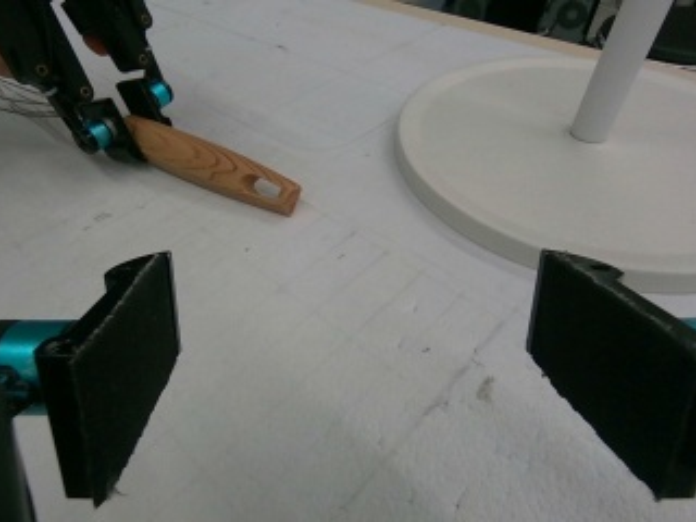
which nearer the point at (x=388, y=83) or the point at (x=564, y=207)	point at (x=564, y=207)
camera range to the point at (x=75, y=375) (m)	0.059
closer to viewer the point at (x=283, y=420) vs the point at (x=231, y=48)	point at (x=283, y=420)
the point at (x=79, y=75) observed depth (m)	0.226
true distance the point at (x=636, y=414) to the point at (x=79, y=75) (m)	0.262
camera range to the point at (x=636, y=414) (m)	0.079
